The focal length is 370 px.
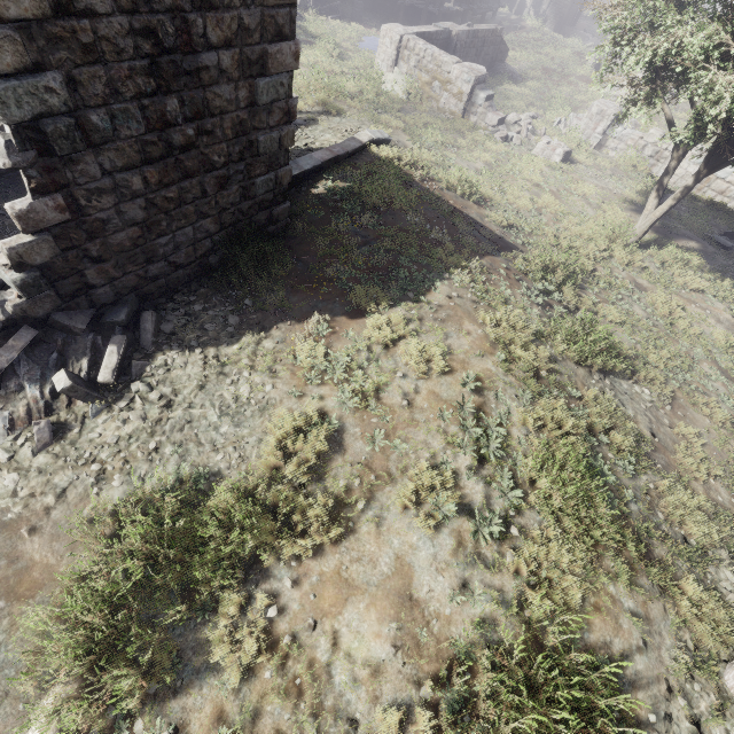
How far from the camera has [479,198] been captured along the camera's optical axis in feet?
39.8

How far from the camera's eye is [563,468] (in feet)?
15.9

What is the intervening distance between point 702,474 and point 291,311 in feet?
25.6

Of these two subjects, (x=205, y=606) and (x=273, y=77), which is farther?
(x=273, y=77)

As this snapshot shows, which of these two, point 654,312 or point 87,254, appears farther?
point 654,312

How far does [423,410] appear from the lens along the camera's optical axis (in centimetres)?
571

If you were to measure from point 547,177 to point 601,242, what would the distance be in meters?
5.34

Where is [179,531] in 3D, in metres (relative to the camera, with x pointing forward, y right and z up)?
(4.47, -2.28, -2.00)

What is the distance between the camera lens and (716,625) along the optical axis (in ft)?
14.2

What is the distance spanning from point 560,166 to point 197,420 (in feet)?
58.1

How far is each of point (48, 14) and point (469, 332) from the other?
6485 mm

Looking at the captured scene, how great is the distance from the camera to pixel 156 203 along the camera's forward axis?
5.88 meters

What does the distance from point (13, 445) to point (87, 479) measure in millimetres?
1176

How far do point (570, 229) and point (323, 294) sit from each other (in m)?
9.60

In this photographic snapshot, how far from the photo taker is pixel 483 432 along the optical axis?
5.40 m

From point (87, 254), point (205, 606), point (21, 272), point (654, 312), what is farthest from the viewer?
point (654, 312)

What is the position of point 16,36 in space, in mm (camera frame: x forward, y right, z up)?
(3574, -3412, 3222)

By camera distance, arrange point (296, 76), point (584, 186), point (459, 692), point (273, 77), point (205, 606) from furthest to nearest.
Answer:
point (296, 76) → point (584, 186) → point (273, 77) → point (205, 606) → point (459, 692)

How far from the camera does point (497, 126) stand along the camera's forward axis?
17.5 m

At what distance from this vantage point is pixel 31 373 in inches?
210

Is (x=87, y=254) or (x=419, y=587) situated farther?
(x=87, y=254)

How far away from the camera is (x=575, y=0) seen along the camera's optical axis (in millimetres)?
41875

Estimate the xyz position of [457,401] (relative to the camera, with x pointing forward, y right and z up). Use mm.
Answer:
(5363, 1316, -511)
